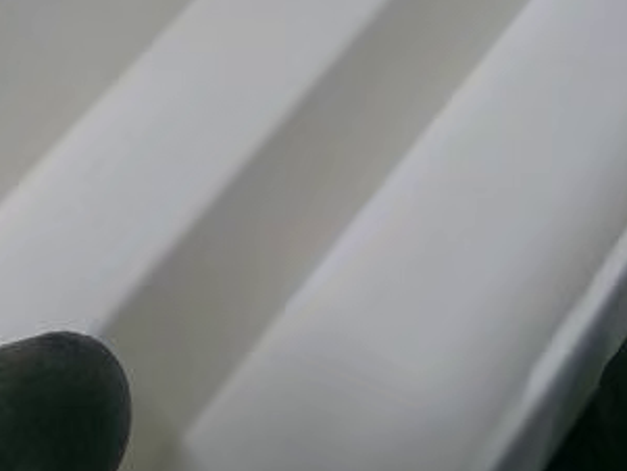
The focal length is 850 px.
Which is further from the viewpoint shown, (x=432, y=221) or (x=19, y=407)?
(x=432, y=221)

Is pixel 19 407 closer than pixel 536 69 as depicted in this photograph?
Yes

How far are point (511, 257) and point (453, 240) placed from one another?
0.036 ft

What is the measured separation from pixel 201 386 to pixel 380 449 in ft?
0.101

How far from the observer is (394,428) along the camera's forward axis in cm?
10.8

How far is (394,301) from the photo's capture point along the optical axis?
0.124 metres

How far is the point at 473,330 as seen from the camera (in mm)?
113

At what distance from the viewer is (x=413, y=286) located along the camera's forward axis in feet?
0.404

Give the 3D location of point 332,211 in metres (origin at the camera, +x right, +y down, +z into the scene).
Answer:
(0.003, -0.004, 0.135)

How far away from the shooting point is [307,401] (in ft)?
0.393

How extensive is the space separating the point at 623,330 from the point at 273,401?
0.162 ft

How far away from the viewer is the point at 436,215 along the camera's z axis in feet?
0.416

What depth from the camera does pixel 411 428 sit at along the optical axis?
107mm

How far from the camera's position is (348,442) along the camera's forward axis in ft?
0.359

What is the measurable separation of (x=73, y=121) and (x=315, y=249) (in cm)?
6.7

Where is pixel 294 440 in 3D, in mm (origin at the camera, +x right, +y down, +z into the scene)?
(-2, 28, 113)

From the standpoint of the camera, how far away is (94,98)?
6.92 inches

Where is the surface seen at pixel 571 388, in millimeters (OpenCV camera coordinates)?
(30, 18, 96)
